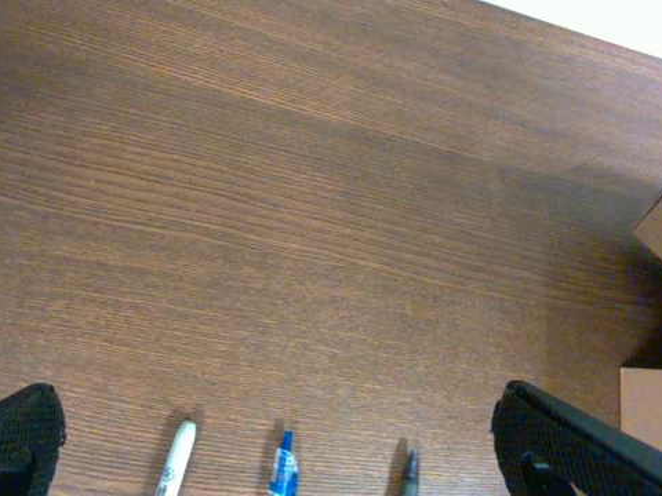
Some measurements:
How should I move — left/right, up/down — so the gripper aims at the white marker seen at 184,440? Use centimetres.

left 6 centimeters; down 13 centimeters

